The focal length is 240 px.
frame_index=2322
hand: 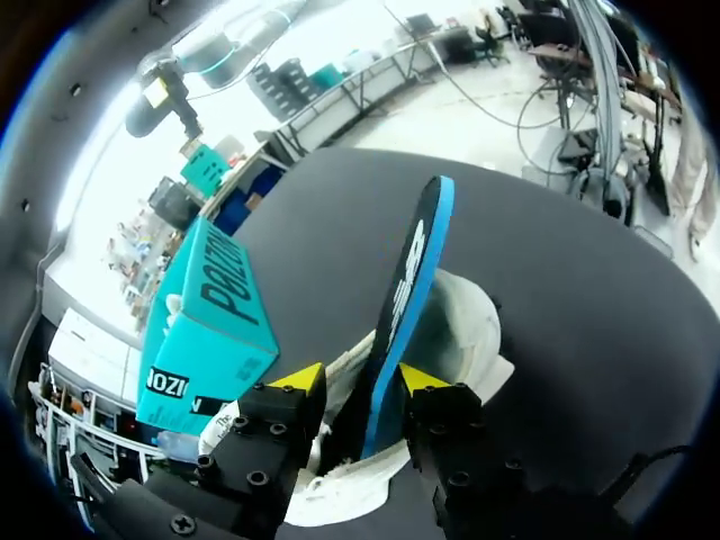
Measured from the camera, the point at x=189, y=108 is 21.4 cm away.
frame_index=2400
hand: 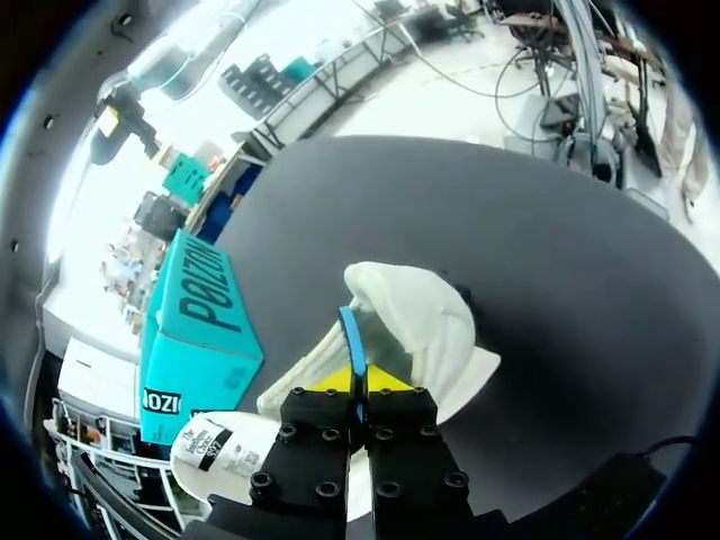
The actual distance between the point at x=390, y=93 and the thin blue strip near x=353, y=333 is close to 296.2 cm.
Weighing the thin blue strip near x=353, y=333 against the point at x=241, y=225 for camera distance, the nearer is the thin blue strip near x=353, y=333.
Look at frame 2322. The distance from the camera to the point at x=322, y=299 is 32.8 cm.
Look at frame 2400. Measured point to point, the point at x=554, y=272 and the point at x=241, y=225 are 67.8 cm apart.
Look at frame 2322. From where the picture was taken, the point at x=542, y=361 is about 14.7 cm away.
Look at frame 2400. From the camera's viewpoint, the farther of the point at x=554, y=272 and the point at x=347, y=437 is the point at x=554, y=272.
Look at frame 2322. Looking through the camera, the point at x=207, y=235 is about 42.9 cm away.
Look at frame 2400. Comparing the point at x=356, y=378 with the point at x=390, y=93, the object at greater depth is the point at x=390, y=93.
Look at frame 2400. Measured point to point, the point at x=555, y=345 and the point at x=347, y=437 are 16.1 cm apart.
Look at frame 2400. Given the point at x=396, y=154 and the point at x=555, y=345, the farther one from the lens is the point at x=396, y=154.
